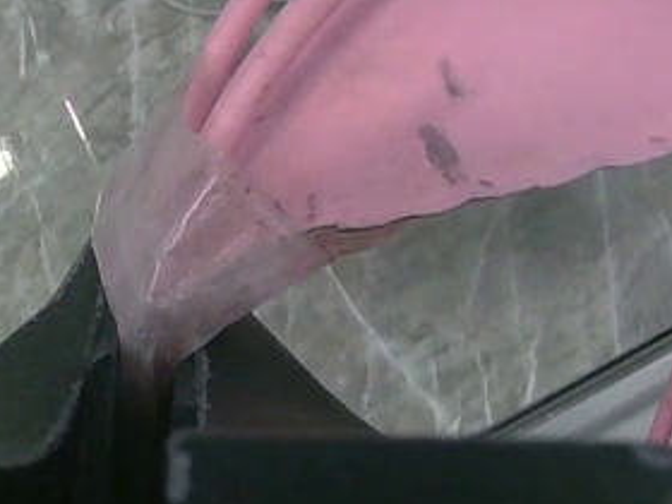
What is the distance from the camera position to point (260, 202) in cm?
10.2

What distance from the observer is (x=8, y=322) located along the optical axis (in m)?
0.43

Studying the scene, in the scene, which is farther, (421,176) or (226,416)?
(421,176)

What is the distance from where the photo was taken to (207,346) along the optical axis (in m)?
0.10

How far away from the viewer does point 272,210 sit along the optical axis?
0.10 meters

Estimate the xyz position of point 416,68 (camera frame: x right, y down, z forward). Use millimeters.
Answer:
(9, -22, 111)

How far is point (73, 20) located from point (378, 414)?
24.1 centimetres

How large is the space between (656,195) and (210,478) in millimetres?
500

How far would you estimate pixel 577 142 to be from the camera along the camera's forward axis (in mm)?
108

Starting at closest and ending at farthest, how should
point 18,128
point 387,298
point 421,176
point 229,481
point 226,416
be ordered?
point 229,481 → point 226,416 → point 421,176 → point 18,128 → point 387,298

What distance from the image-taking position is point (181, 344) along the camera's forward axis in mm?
98

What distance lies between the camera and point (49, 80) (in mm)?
433

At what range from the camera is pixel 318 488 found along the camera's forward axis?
35mm

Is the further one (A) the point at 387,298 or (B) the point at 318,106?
(A) the point at 387,298

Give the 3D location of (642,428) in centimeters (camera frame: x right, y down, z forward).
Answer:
(14.8, 8.5, 49.9)

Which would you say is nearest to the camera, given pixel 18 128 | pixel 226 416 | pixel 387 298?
pixel 226 416

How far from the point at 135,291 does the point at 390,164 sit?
0.03 meters

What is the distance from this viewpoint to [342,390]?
0.47 meters

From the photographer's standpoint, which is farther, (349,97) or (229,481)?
(349,97)

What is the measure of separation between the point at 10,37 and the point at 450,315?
25.3cm

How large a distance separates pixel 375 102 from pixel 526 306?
0.39 meters

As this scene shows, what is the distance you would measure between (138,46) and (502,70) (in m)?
0.36

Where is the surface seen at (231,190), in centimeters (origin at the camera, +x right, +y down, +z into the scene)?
(-1.2, -0.7, 10.3)
